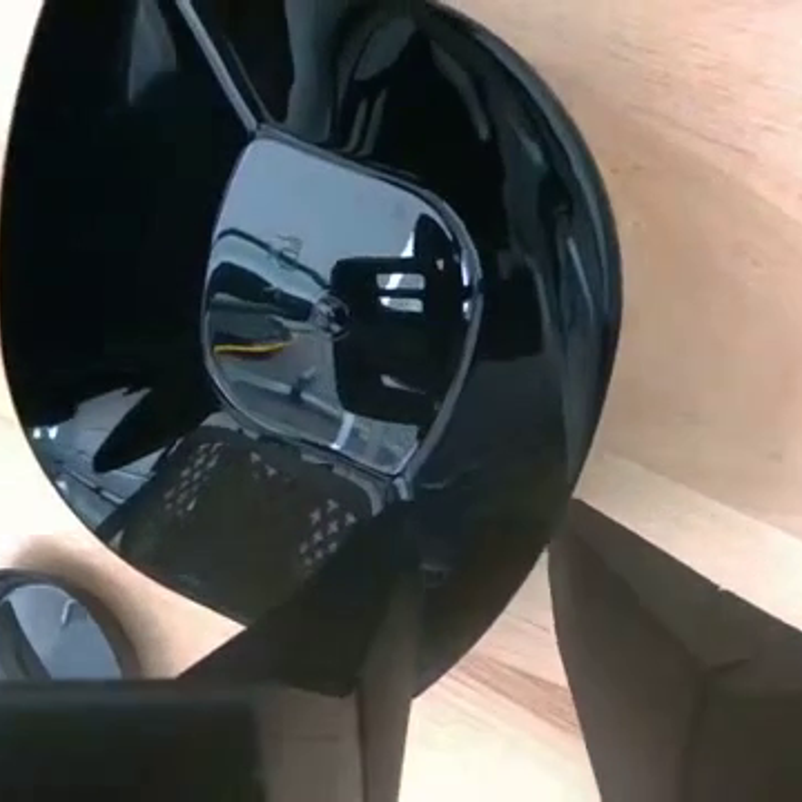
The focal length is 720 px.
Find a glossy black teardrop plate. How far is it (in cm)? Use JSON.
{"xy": [308, 248], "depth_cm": 10.9}
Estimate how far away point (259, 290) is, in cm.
11.3
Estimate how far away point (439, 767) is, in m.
0.146
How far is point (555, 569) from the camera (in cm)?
9.9
